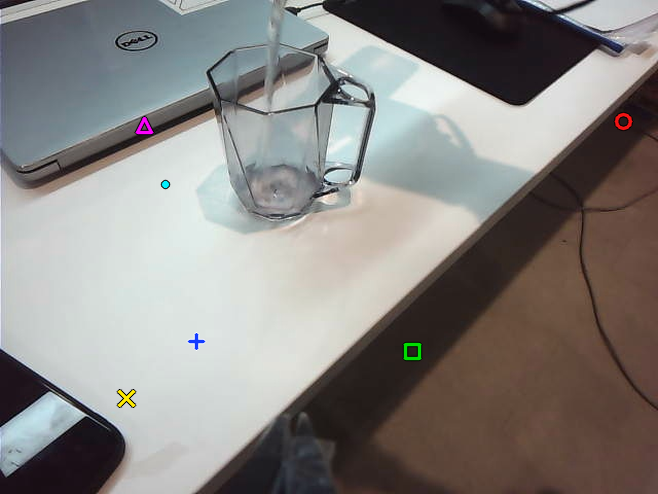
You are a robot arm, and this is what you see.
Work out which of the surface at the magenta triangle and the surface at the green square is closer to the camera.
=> Of the two, the surface at the magenta triangle and the surface at the green square, the one nearest the camera is the surface at the magenta triangle.
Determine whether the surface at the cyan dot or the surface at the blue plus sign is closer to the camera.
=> Of the two, the surface at the cyan dot and the surface at the blue plus sign, the one nearest the camera is the surface at the blue plus sign.
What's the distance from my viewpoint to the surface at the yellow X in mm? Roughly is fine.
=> The z-distance from the camera to the surface at the yellow X is 267 millimetres.
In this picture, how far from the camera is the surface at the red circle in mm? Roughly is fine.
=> Along the camera's viewing axis, the surface at the red circle is 1866 millimetres out.
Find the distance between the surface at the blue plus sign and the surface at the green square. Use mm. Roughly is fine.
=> A straight line from the surface at the blue plus sign to the surface at the green square would be 930 millimetres long.
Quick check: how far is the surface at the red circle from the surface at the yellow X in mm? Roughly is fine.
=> Straight-line distance, the surface at the red circle to the surface at the yellow X: 2117 millimetres.
